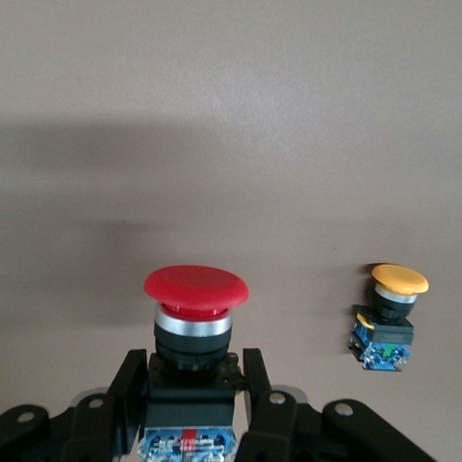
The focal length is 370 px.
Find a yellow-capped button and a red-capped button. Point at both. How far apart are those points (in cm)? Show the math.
Yellow-capped button: at (399, 279), depth ≈ 26.1 cm
Red-capped button: at (195, 293), depth ≈ 12.6 cm
Gap in the image plane ≈ 13.6 cm
Depth gap = 26.1 - 12.6 = 13.5 cm
Distance = sqrt(gap in the image plane^2 + depth gap^2) = sqrt(13.6^2 + 13.5^2) = 19.2 cm
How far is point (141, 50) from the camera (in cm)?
22.4
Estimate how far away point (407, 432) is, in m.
0.334
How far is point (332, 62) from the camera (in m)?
0.237
